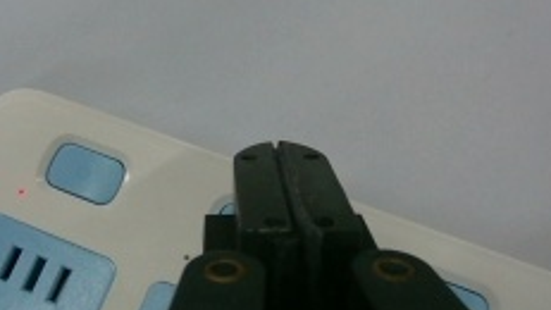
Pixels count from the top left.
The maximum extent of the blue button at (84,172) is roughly 0.7 inches.
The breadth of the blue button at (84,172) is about 0.5 inches.
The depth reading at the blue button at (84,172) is 4.8 inches.
